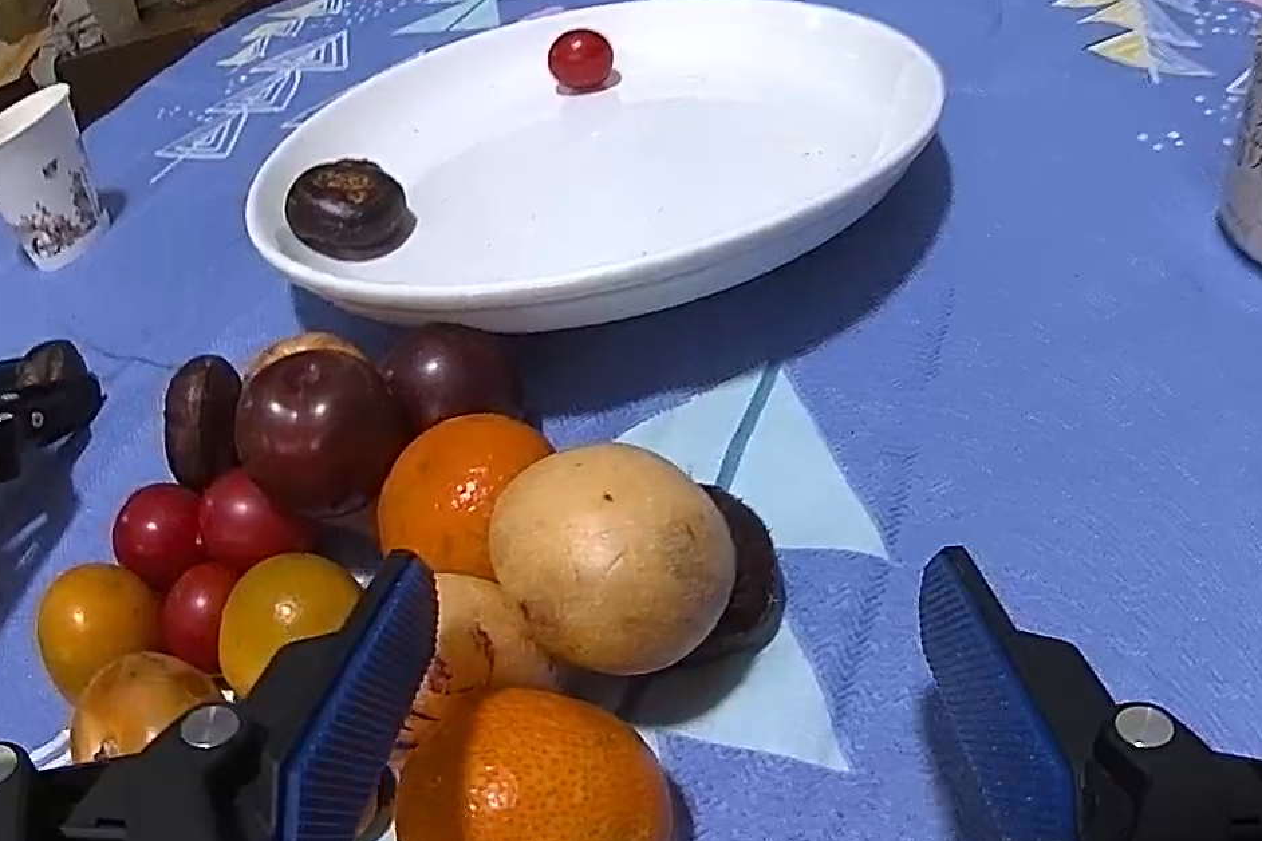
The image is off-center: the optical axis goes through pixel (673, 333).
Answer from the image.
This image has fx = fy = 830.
**Along the camera axes (x right, y down, z forward), how far is the paper cup from the camera in each direction? Give signed values in cm.**
[-33.0, -9.6, 30.9]

